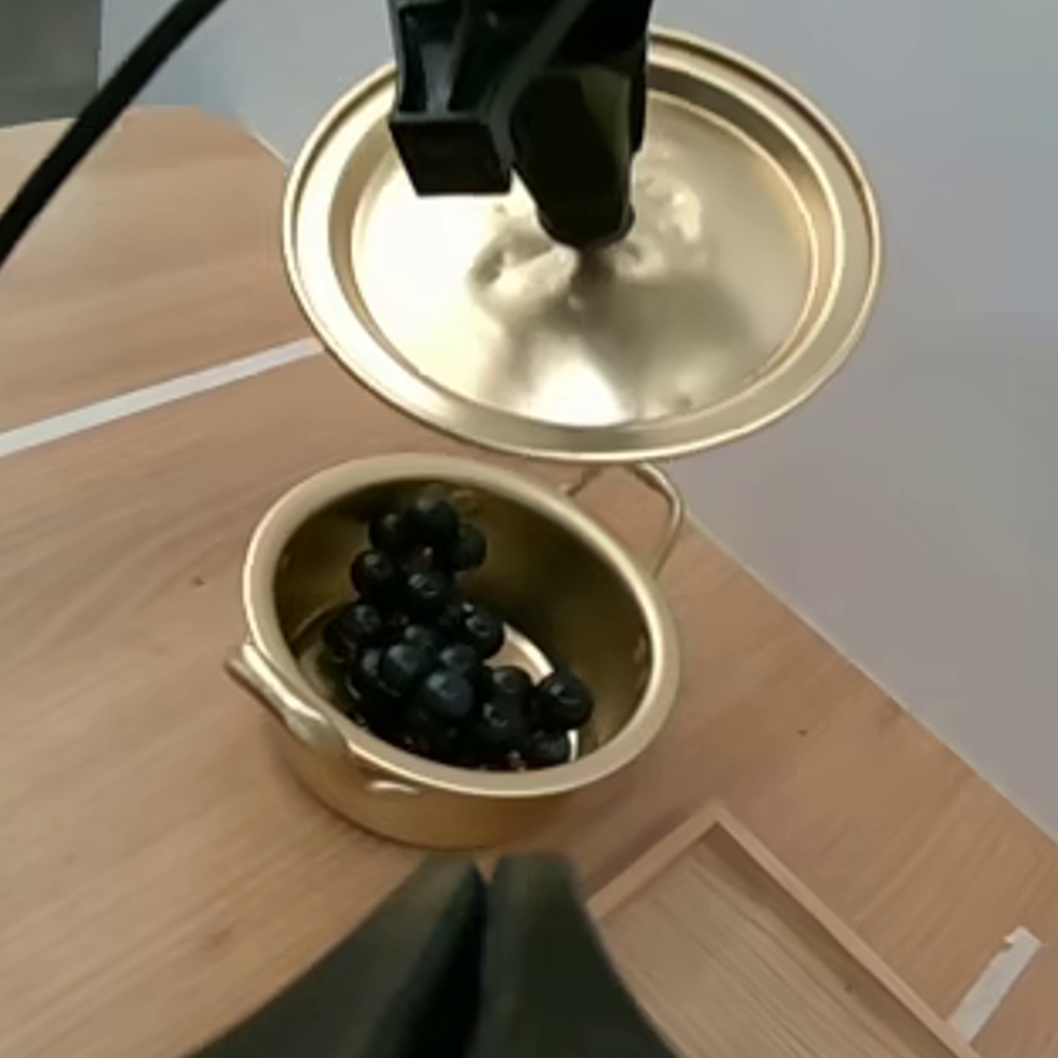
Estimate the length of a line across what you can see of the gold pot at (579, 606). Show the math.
True size ≈ 15.8 cm
Opposite edges: (249, 640), (678, 665)
Size in the image = √((678 - 249)² + (665 - 640)²) = 430 px
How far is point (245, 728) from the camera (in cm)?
50.3
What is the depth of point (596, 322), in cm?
37.2
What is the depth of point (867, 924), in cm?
53.8
